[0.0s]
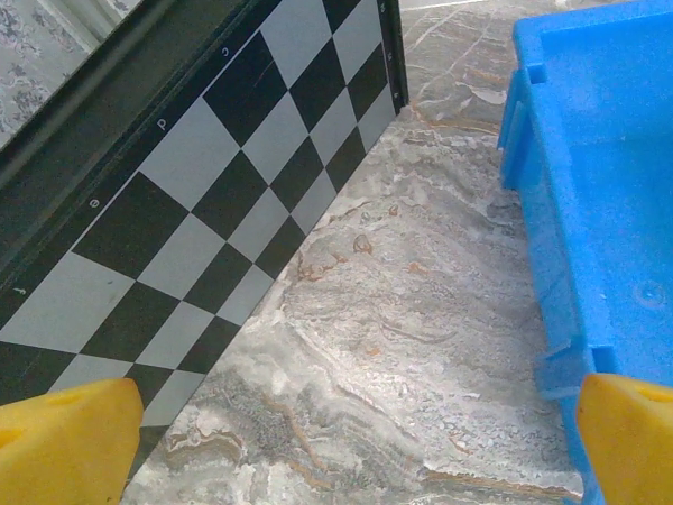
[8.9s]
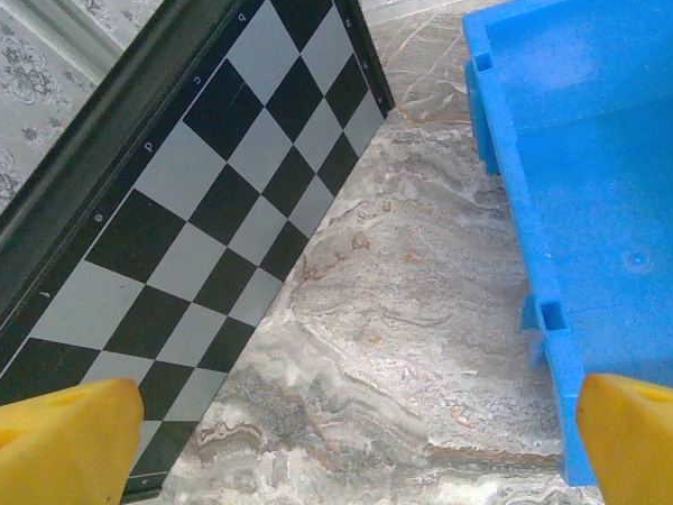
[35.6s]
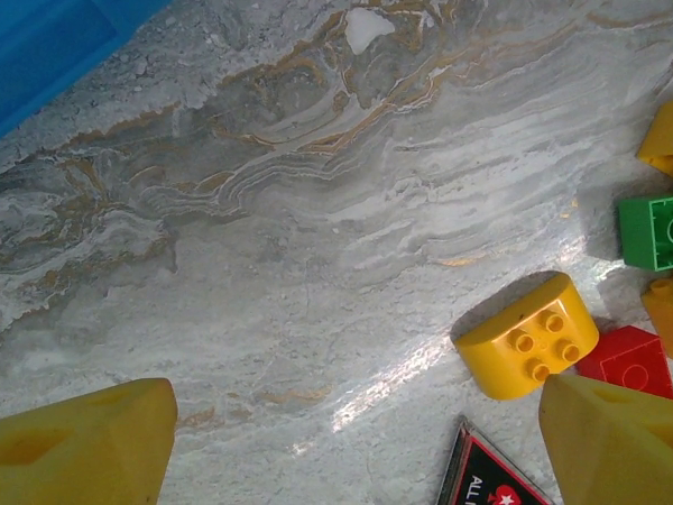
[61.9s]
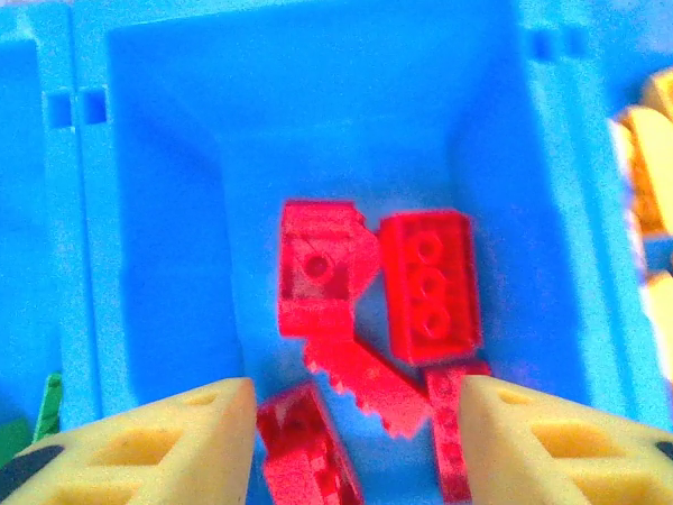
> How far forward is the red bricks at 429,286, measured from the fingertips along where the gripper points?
102mm
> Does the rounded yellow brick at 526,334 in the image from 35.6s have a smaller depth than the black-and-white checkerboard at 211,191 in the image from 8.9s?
Yes
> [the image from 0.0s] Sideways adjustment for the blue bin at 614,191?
Right 174mm
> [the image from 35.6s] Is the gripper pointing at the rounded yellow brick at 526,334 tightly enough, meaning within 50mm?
No
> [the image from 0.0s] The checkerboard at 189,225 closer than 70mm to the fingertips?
No
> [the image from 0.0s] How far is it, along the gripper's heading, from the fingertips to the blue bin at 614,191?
211mm
